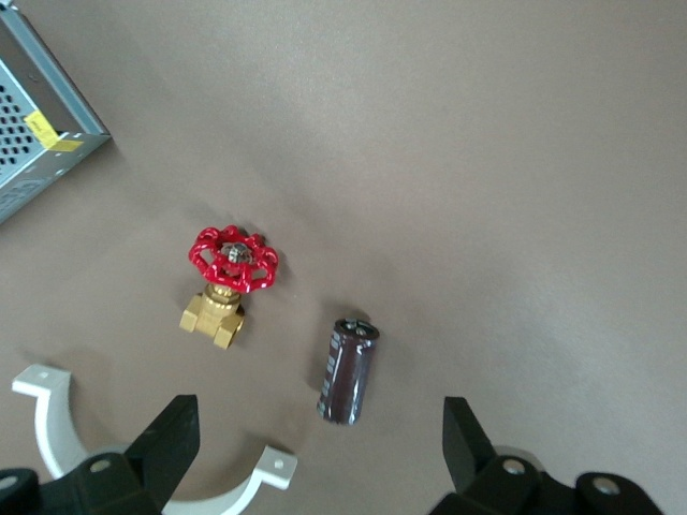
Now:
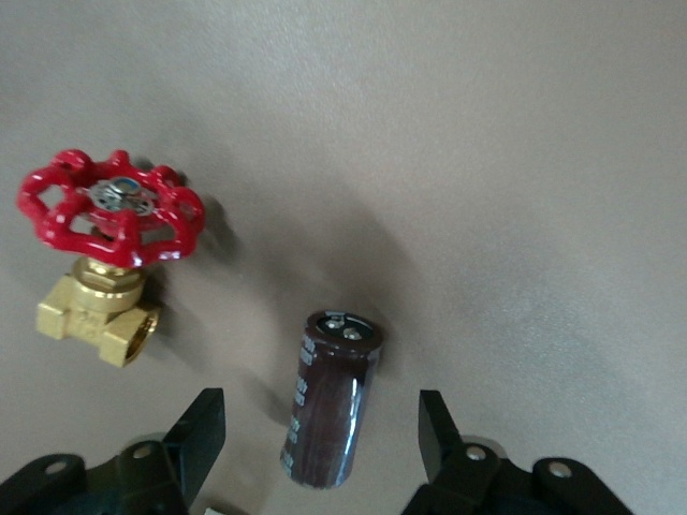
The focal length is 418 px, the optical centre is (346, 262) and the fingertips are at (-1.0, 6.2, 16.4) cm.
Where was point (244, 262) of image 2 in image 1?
[296, 287]
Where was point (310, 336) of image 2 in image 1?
[337, 332]
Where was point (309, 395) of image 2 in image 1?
[335, 367]
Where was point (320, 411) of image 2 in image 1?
[340, 376]
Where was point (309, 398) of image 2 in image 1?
[335, 369]
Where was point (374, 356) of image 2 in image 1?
[375, 345]
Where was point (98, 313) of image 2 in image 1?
[216, 317]
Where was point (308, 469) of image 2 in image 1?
[334, 411]
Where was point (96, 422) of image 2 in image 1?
[202, 385]
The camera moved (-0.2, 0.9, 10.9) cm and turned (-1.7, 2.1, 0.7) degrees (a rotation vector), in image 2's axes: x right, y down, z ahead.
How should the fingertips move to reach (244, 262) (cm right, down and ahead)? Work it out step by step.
Match in image 1: (296, 287)
Lens distortion: small
With the camera's turn undone = (296, 287) rotated by (1.7, -2.1, -0.7) degrees = (281, 275)
Parallax in x = 281 - 244 = 37 px
Pixels from centre = 281 - 346 = -65 px
Depth = (focal length * move right - pixels from centre * move ahead) / parallax = (418 * (-0.2) - (-65) * 10.9) / 37 = (-83.6 - (-708.5)) / 37 = 624.9 / 37 = 16.9 cm
Right of the camera = (x - centre x) * depth / focal length = (244 - 346) * 16.9 / 418 = -4.1 cm
Down from the camera = (y - centre y) * depth / focal length = (262 - 262) * 16.9 / 418 = 0.0 cm
Offset = (right, down, depth) - fingertips = (-4.1, 0.0, 16.9) - (-1.0, 6.2, 16.4) = (-3.1, -6.2, 0.5) cm
Between the fingers? no
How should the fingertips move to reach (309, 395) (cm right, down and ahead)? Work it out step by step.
Match in image 1: (335, 367)
Lens distortion: small
With the camera's turn undone = (335, 367) rotated by (1.7, -2.1, -0.7) degrees = (321, 354)
Parallax in y = 354 - 395 = -41 px
Pixels from centre = 354 - 262 = 92 px
Depth = (focal length * move down - pixels from centre * move ahead) / parallax = (418 * 0.9 - 92 * 10.9) / (-41) = (376.2 - 1002.8) / (-41) = -626.6 / (-41) = 15.3 cm
Right of the camera = (x - centre x) * depth / focal length = (309 - 346) * 15.3 / 418 = -1.4 cm
Down from the camera = (y - centre y) * depth / focal length = (395 - 262) * 15.3 / 418 = 4.9 cm
Offset = (right, down, depth) - fingertips = (-1.4, 4.9, 15.3) - (-1.0, 6.2, 16.4) = (-0.4, -1.3, -1.1) cm
Between the fingers? maybe
